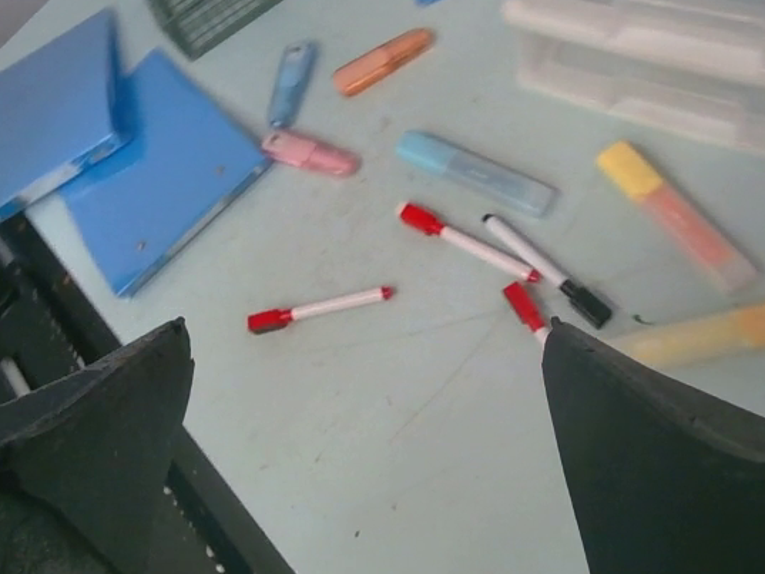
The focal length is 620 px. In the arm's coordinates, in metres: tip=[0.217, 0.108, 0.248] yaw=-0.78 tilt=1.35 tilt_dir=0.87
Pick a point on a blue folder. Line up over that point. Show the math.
Blue folder: pixel (151, 195)
Spot straight below the gripper: (504, 463)
Offset right in the picture: about -0.275 m
Offset up in the picture: about 0.228 m
Picture right, in the arm's axes = (cos(yaw), sin(yaw)) = (cos(-0.78), sin(-0.78)) = (0.711, -0.703)
Picture up, in the arm's axes = (-sin(yaw), cos(yaw)) = (0.703, 0.711)
Move = offset right * picture right + offset up * picture up = -0.275 * (0.711, -0.703) + 0.228 * (0.703, 0.711) = (-0.035, 0.355) m
Goal = tip + move = (0.217, 0.108) + (-0.035, 0.355) = (0.182, 0.463) m
Length of the move = sqrt((-0.035)^2 + 0.355^2) = 0.357 m
Already lined up (within 0.02 m)? 0.357 >= 0.02, so no
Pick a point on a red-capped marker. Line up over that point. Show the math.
Red-capped marker: pixel (520, 299)
Spot straight below the gripper: (504, 463)
Offset right in the picture: about 0.020 m
Offset up in the picture: about 0.095 m
Picture right, in the arm's axes = (cos(yaw), sin(yaw)) = (cos(-0.78), sin(-0.78)) = (0.711, -0.703)
Picture up, in the arm's axes = (-sin(yaw), cos(yaw)) = (0.703, 0.711)
Move = offset right * picture right + offset up * picture up = 0.020 * (0.711, -0.703) + 0.095 * (0.703, 0.711) = (0.081, 0.053) m
Goal = tip + move = (0.217, 0.108) + (0.081, 0.053) = (0.298, 0.161) m
Length of the move = sqrt(0.081^2 + 0.053^2) = 0.097 m
Already lined up (within 0.02 m)? 0.097 >= 0.02, so no
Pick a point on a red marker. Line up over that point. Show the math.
Red marker: pixel (419, 220)
Spot straight below the gripper: (504, 463)
Offset right in the picture: about -0.042 m
Offset up in the picture: about 0.161 m
Picture right, in the arm's axes = (cos(yaw), sin(yaw)) = (cos(-0.78), sin(-0.78)) = (0.711, -0.703)
Picture up, in the arm's axes = (-sin(yaw), cos(yaw)) = (0.703, 0.711)
Move = offset right * picture right + offset up * picture up = -0.042 * (0.711, -0.703) + 0.161 * (0.703, 0.711) = (0.083, 0.144) m
Goal = tip + move = (0.217, 0.108) + (0.083, 0.144) = (0.300, 0.252) m
Length of the move = sqrt(0.083^2 + 0.144^2) = 0.166 m
Already lined up (within 0.02 m)? 0.166 >= 0.02, so no
